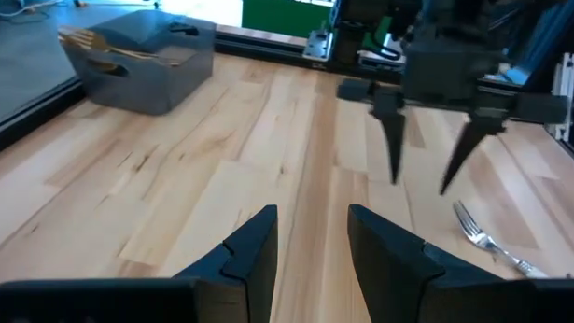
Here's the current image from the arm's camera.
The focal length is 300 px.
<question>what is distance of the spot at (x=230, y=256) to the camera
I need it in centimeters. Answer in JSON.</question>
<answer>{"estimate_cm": 6.7}</answer>
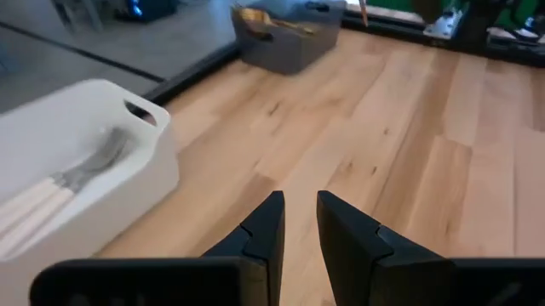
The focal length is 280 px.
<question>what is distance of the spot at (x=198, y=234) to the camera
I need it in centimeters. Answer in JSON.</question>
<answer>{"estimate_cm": 25.9}</answer>
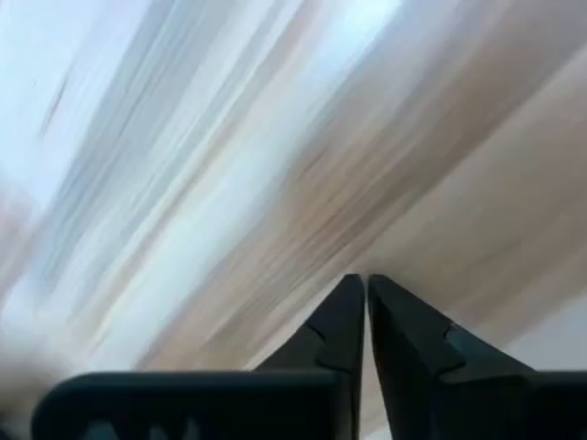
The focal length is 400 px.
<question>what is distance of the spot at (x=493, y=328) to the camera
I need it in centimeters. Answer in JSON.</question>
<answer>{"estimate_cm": 10.1}</answer>
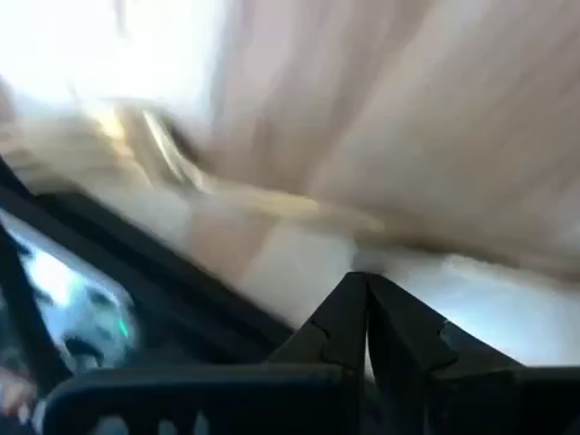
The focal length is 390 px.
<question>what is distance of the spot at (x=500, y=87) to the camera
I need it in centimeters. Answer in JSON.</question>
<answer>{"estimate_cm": 5.8}</answer>
